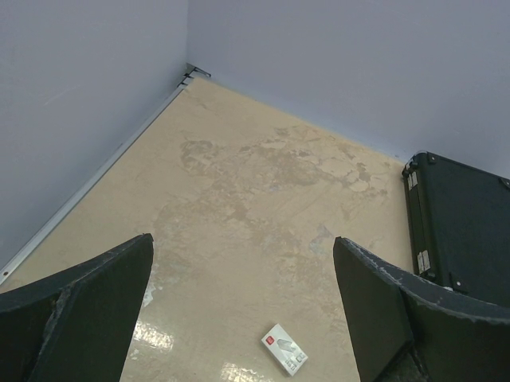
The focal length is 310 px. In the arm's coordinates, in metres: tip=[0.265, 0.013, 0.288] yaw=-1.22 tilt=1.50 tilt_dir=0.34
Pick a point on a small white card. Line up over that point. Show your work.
Small white card: pixel (285, 350)
Spot straight below the gripper: (202, 354)
Gap right in the image ≈ 0.098 m
Gap up in the image ≈ 0.006 m
Image right, in the arm's axes = (cos(yaw), sin(yaw)) = (cos(-1.22), sin(-1.22)) = (0.344, -0.939)
Image up, in the arm's axes = (-sin(yaw), cos(yaw)) = (0.939, 0.344)
Move = gap right * image right + gap up * image up = 0.098 * (0.344, -0.939) + 0.006 * (0.939, 0.344) = (0.039, -0.090) m
Target = tip + move = (0.265, 0.013) + (0.039, -0.090) = (0.304, -0.077) m
Distance to move = sqrt(0.039^2 + (-0.090)^2) = 0.098 m
Lined up before moving (within 0.02 m)? 0.098 >= 0.02, so no
